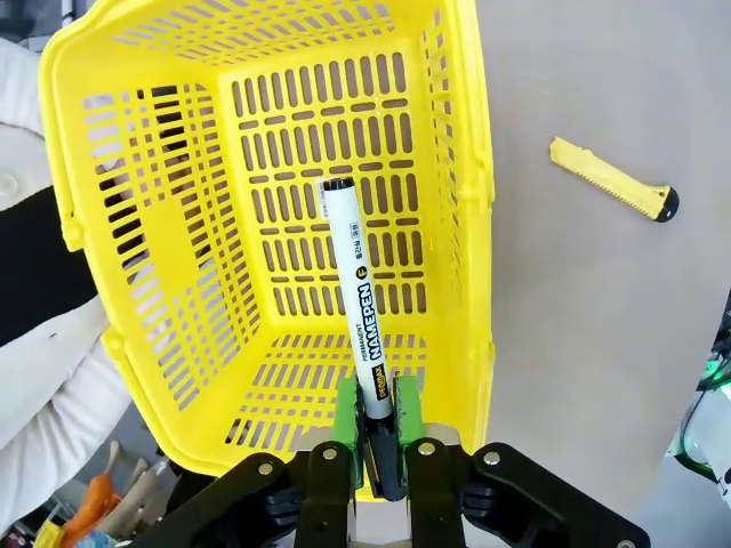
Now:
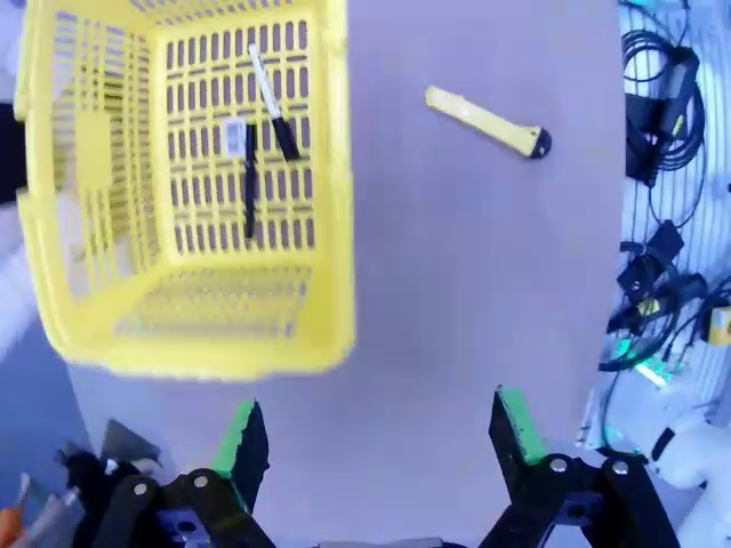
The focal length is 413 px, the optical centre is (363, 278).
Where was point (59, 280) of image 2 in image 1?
[163, 395]
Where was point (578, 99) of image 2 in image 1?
[709, 147]
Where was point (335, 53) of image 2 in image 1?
[480, 213]
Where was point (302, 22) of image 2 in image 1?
[396, 54]
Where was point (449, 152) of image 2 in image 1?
[572, 211]
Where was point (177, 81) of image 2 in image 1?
[252, 131]
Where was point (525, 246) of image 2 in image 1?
[640, 304]
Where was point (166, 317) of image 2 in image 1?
[279, 414]
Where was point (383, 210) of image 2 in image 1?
[498, 273]
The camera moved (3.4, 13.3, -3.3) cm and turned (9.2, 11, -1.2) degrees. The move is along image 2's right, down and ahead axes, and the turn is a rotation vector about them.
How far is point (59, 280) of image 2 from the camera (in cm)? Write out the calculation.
Same point in image 1: (163, 395)
Lens distortion: too large to triangulate
Estimated depth ≈ 27.6 cm
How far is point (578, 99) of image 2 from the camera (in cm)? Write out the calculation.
Same point in image 1: (709, 147)
Lens distortion: too large to triangulate
Estimated depth ≈ 39.5 cm
